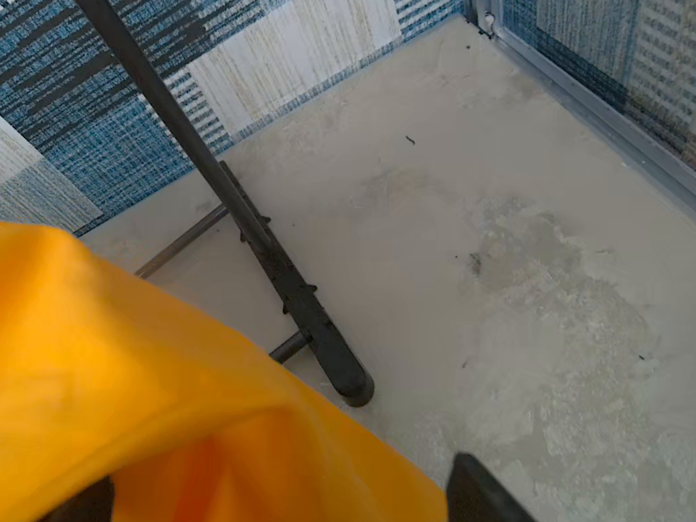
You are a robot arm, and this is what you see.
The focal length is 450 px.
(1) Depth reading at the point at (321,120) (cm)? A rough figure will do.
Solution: 54 cm
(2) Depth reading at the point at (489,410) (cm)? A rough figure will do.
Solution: 34 cm
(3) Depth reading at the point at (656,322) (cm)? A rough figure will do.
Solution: 34 cm
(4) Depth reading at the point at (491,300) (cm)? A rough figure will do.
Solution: 38 cm
